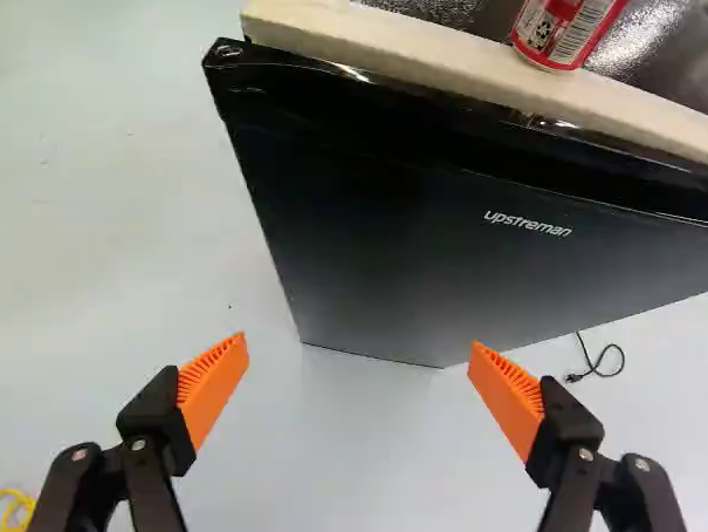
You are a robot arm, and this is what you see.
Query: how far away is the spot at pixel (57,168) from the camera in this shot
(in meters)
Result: 1.034m
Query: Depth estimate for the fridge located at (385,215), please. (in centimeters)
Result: 25.9cm
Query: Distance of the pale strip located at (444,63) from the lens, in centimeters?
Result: 19.2cm
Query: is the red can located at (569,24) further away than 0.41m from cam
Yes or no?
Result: no
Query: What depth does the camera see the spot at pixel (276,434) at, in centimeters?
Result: 73.5cm
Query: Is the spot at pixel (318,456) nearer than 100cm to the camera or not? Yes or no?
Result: yes
